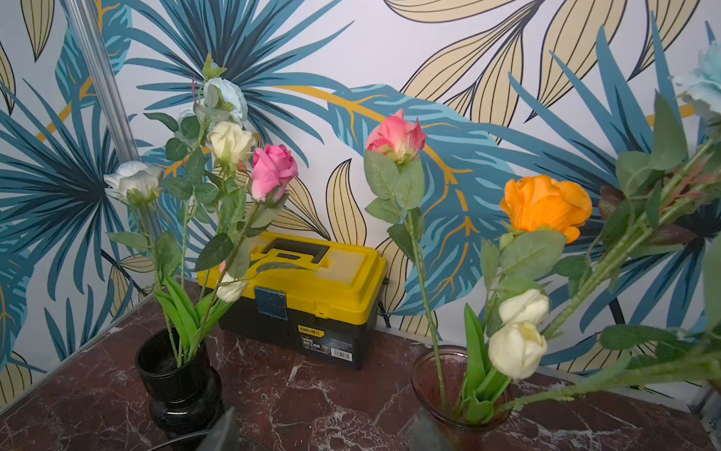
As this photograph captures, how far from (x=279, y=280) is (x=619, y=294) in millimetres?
575

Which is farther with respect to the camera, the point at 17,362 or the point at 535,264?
the point at 17,362

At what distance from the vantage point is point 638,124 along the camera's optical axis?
497mm

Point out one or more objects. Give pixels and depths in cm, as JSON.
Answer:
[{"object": "yellow toolbox", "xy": [318, 279], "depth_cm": 57.4}]

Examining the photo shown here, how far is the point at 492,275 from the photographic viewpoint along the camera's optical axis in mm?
360

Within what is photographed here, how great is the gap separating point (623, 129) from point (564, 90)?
9.3 centimetres

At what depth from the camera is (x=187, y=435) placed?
43.9cm

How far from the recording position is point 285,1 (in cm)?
55.9

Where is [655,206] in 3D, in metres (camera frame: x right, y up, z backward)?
(0.186, 0.010, -0.233)

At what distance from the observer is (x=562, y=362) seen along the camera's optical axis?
2.177ft

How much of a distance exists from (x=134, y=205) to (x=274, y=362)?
14.89 inches

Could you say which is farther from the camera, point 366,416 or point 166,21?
point 166,21

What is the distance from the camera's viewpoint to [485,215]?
60.4cm

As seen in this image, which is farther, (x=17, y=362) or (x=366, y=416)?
(x=17, y=362)

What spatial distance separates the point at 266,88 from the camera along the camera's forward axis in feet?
2.057

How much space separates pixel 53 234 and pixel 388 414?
2.549 ft

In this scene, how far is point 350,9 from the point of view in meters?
0.539

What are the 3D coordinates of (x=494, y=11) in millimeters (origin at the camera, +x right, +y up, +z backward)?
(181, 275, -492)
